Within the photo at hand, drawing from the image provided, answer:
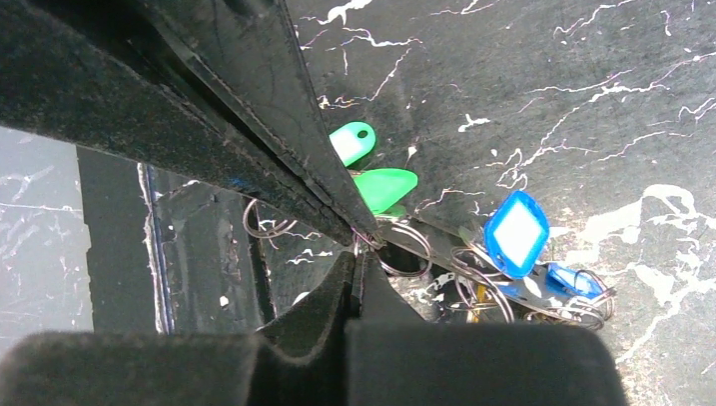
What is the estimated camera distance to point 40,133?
0.212 feet

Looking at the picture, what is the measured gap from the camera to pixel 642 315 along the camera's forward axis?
7.34 inches

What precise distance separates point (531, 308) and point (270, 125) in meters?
0.15

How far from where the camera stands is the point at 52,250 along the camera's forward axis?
0.994 ft

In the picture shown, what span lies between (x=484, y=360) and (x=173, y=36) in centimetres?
6.2

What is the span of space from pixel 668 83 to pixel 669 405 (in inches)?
5.74

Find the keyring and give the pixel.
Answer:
(406,249)

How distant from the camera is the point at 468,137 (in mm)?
223

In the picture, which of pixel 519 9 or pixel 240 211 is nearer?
pixel 519 9

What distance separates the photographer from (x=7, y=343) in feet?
1.00

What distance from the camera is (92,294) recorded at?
0.938 ft

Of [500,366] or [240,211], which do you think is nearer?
[500,366]

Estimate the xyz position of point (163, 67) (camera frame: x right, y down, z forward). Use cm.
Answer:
(-3.1, -2.1, 7.0)

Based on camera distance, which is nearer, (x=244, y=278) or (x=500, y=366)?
(x=500, y=366)

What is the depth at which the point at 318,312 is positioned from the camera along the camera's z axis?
8.9 centimetres

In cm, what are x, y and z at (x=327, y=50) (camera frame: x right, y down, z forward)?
(-1.8, -9.0, 25.8)

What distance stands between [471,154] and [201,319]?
0.18 meters

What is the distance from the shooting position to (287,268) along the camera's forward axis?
24.7cm
